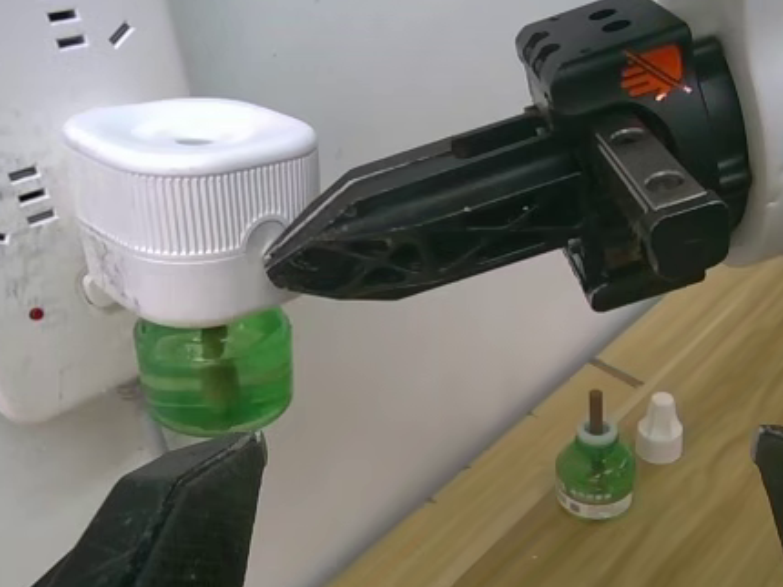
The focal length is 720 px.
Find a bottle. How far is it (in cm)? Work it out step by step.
Pixel: (596, 465)
Edge pixels: (561, 455), (632, 455)
Size in pixels = 632 − 561 = 71 px
True size ≈ 4.1 cm
Depth = focal length × true size / size in pixels = 720 × 4.1 / 71 = 41.6 cm
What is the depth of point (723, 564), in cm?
38.9
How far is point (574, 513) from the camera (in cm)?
43.3
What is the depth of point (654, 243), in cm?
12.7
